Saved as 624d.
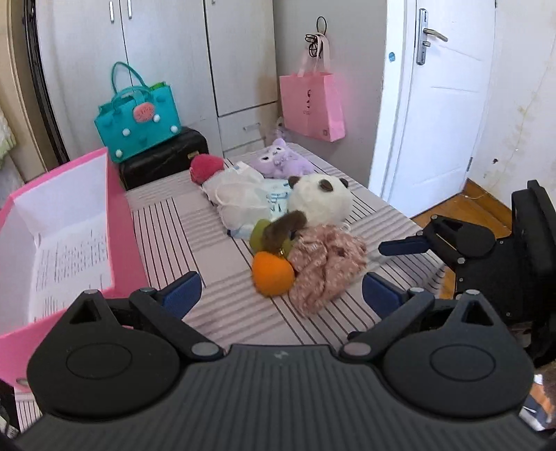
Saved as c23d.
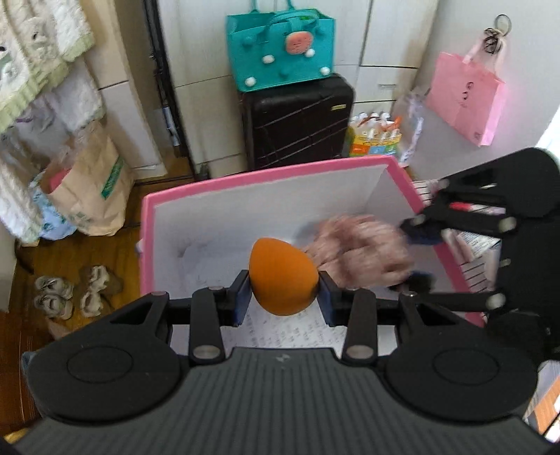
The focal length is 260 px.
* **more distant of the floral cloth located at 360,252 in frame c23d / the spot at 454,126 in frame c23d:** spot at 454,126 in frame c23d
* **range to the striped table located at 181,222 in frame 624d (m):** 0.35
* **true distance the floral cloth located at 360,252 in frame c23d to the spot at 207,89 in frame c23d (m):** 0.84
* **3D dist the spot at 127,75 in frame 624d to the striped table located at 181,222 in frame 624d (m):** 0.84
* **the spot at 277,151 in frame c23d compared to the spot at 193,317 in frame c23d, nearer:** spot at 193,317 in frame c23d
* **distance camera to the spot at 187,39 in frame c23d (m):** 0.62
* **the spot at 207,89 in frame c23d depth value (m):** 0.79
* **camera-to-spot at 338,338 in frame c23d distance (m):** 0.22
